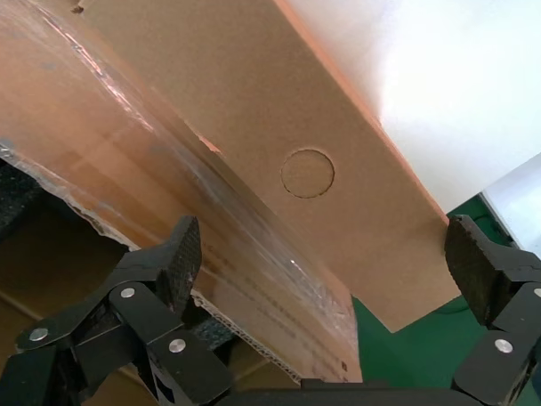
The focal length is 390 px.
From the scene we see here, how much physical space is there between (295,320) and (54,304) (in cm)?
31.9

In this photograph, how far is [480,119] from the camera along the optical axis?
0.373 meters

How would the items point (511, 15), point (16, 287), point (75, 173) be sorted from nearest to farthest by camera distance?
point (75, 173) → point (511, 15) → point (16, 287)

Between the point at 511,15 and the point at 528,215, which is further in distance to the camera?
the point at 528,215

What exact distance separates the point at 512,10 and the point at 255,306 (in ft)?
1.101

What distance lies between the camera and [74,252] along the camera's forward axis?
1.715ft

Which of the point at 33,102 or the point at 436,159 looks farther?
the point at 436,159

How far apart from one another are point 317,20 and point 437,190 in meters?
0.214

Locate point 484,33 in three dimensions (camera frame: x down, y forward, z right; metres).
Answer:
(-0.153, 0.338, 0.194)

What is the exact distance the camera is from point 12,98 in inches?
8.95

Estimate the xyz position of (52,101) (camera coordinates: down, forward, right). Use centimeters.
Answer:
(-6.3, 24.9, -13.6)

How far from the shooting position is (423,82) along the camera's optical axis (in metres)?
0.361

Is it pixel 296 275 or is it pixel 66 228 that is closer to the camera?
pixel 296 275

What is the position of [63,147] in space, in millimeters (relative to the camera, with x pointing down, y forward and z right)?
(-33, 234, -122)

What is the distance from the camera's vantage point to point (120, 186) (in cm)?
25.0

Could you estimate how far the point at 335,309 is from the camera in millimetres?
375

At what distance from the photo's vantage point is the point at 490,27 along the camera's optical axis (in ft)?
1.101

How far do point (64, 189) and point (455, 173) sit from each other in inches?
14.11

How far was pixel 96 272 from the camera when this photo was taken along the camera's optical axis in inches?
20.81

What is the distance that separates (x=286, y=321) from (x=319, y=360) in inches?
1.77

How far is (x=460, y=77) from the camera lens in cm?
35.7

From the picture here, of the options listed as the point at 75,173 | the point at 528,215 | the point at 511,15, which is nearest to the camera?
the point at 75,173

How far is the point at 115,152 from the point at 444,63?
29.6 cm
